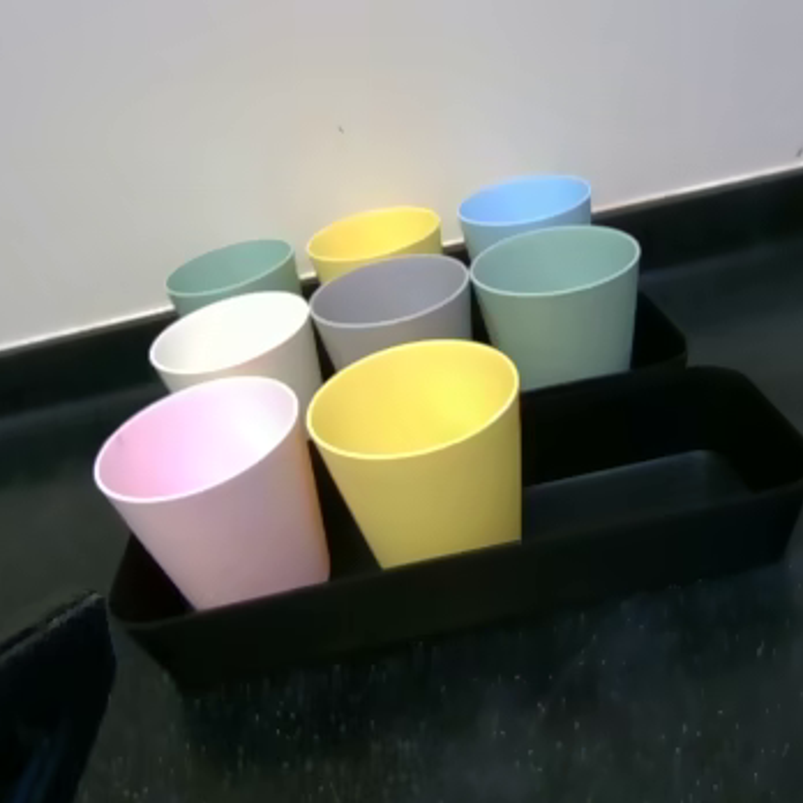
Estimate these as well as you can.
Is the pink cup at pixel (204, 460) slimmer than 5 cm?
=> No
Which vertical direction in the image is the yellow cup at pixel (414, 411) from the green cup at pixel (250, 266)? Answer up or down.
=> Down
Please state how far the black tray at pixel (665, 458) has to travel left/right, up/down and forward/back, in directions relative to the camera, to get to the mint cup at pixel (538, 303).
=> 6.1 cm to the left / 6.9 cm up / 1.8 cm back
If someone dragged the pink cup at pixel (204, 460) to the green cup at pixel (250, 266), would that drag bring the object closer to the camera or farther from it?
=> Farther
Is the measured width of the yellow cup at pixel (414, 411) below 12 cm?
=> Yes
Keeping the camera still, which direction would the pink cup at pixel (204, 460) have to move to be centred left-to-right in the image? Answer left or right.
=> Right
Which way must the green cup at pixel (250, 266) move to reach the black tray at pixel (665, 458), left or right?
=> Right
